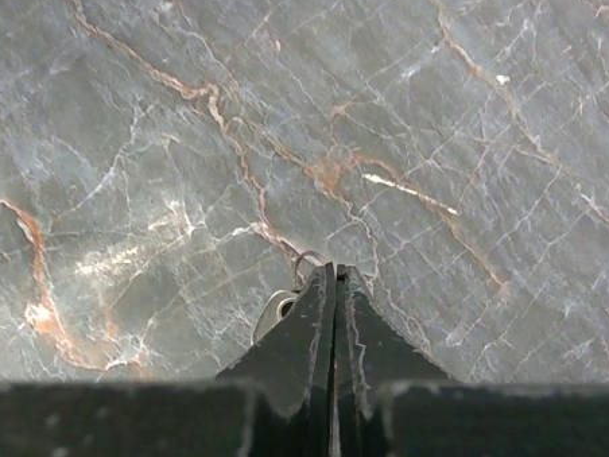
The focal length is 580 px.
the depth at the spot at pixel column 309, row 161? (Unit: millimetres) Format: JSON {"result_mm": 187}
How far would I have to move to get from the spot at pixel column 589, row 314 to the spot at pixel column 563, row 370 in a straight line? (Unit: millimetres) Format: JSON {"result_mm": 21}
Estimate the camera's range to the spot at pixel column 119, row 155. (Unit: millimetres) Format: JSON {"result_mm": 179}
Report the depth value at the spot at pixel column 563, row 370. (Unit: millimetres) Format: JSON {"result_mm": 182}
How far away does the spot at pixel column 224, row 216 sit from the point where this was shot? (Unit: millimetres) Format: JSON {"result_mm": 179}
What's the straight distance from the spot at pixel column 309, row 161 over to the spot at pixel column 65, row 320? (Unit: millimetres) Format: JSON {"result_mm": 85}
